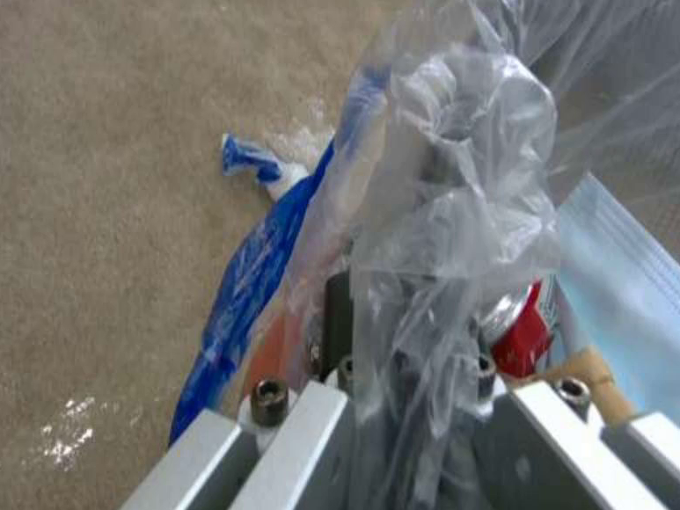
The depth offset of the spot at 51,112 relative to the red can at 528,339 is 36.6 cm.
From where the picture was taken, the spot at 281,12 is about 87.8 cm away.
Of the spot at 669,169 and the spot at 90,98, nearest the camera position is the spot at 669,169.
From the viewpoint of this photo, the spot at 32,73 is 51.5 cm away.
Between the spot at 2,109 and the spot at 278,61, the object deeper in the scene is the spot at 278,61.
distance from the spot at 669,169 to the red can at 528,339 is roughly 9.1 cm
The straight-line distance between the spot at 32,73 and the spot at 281,12 is 48.5 cm.
